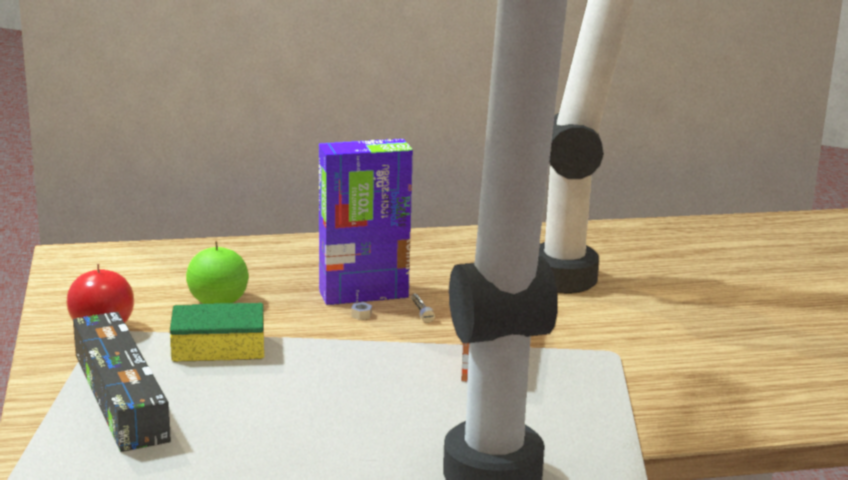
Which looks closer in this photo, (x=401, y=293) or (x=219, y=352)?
(x=219, y=352)

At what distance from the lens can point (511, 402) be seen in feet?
3.399

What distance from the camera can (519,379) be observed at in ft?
3.386

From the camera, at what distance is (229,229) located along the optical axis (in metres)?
1.726

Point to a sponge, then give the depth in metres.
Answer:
(217,332), 1.248 metres

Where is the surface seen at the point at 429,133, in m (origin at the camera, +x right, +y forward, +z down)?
(0.007, 1.729, -0.139)

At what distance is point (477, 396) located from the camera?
1039mm

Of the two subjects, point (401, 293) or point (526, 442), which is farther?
point (401, 293)

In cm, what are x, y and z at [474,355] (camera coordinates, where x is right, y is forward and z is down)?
(3.9, 103.0, 9.0)

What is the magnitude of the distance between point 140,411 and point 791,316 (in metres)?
0.692

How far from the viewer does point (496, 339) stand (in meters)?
1.013

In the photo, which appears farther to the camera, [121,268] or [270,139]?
[270,139]

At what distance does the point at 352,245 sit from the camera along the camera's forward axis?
53.96 inches

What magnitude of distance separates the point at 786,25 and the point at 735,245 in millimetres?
367

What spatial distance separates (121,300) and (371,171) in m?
0.279

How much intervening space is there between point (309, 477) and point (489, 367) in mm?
180

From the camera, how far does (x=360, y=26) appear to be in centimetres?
165.8

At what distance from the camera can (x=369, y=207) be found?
1360mm
